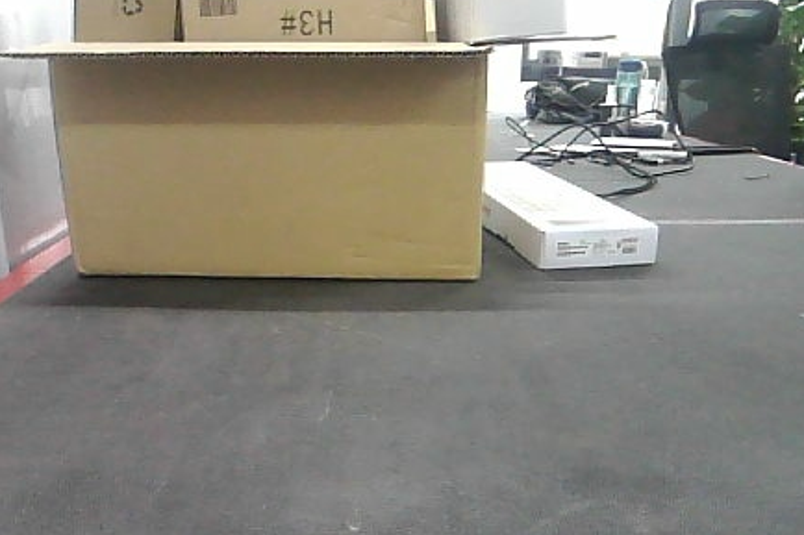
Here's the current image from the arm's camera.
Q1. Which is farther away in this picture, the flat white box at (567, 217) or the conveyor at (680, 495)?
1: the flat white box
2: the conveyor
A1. 1

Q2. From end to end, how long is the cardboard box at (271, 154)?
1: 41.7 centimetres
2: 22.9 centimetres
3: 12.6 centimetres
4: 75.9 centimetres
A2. 1

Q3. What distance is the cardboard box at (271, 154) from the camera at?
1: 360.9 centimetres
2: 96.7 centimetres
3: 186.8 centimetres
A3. 2

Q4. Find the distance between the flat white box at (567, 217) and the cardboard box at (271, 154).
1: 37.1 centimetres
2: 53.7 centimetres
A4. 1

